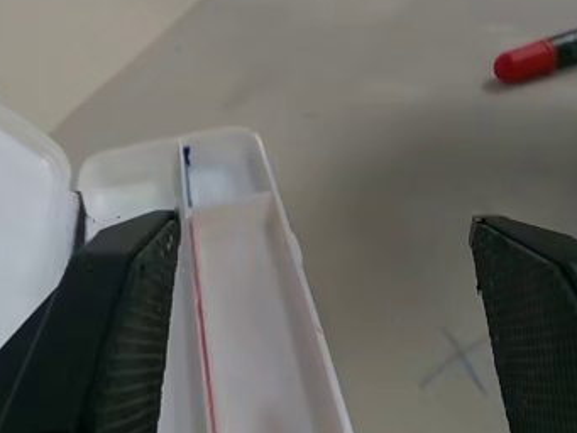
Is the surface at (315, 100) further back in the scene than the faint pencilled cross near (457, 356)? Yep
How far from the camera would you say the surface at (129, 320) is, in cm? 7.1
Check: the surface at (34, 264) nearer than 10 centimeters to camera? Nope
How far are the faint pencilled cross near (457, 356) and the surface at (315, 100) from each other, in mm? 192
